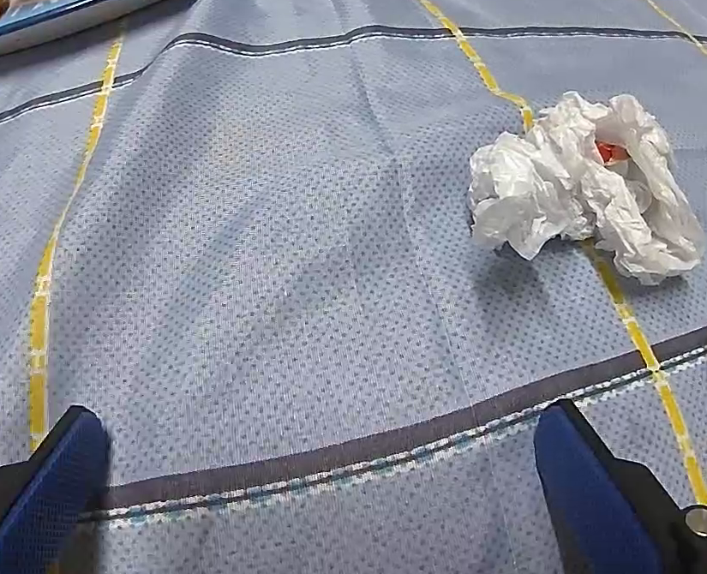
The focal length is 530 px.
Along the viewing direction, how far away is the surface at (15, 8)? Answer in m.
approx. 0.232 m
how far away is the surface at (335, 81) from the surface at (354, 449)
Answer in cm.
approx. 13.4 cm
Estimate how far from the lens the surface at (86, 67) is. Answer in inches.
approx. 7.7 in
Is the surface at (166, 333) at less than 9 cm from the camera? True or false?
false
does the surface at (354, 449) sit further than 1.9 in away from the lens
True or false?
true
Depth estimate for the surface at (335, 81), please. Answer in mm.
approx. 186 mm
